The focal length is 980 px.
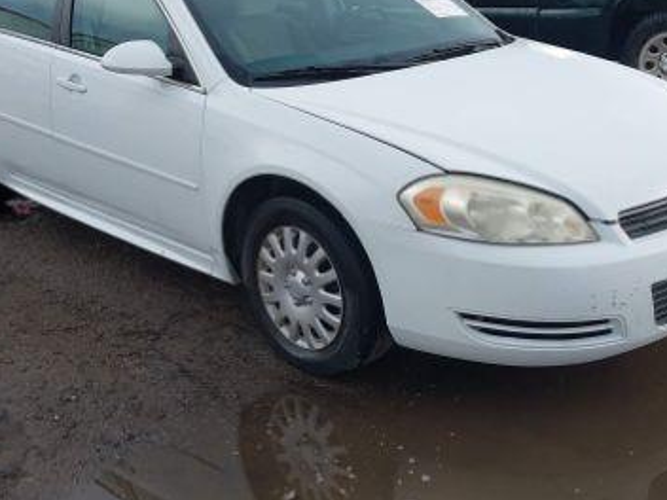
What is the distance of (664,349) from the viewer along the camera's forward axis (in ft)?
12.6

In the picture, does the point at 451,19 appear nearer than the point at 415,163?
No

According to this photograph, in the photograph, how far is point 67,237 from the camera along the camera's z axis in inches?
212

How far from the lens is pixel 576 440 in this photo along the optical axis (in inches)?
129

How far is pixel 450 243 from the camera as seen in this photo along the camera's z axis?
10.2 ft

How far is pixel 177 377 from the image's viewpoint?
3.81 metres

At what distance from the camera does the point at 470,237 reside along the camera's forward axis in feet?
10.2

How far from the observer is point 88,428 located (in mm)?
3489

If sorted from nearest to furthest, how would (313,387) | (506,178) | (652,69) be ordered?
(506,178) → (313,387) → (652,69)

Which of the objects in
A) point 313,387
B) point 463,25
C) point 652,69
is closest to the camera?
point 313,387

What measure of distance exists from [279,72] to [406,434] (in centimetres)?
148

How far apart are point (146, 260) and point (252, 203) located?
137 cm

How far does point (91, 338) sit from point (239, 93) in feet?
4.08

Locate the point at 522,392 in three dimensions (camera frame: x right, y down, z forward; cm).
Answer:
(69, 52, 358)

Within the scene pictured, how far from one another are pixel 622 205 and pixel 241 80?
60.5 inches

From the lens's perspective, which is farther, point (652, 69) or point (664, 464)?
point (652, 69)

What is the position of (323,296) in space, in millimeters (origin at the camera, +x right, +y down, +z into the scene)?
(-36, 166, 3553)

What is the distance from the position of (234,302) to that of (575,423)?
171cm

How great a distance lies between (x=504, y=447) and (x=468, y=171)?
0.92m

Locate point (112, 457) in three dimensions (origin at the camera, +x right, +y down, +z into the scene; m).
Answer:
(-0.72, 0.68, 3.31)

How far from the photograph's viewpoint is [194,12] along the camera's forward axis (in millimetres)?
4003

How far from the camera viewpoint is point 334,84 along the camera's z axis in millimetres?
3767

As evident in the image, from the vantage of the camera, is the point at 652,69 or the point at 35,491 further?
the point at 652,69
